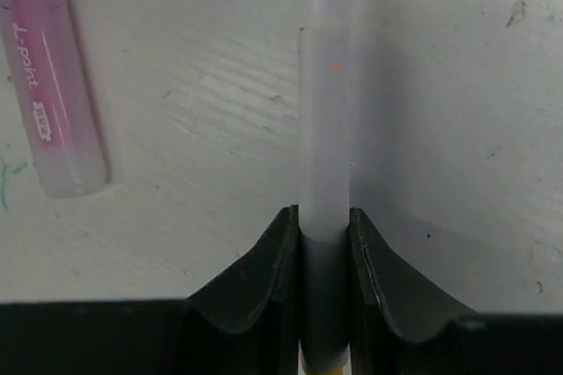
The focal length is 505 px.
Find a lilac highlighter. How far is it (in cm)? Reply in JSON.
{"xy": [44, 96], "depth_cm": 15.9}
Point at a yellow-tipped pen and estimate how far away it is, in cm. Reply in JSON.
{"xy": [324, 103], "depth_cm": 11.9}
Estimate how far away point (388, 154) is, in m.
0.148
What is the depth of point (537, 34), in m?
0.130
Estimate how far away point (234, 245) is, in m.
0.169
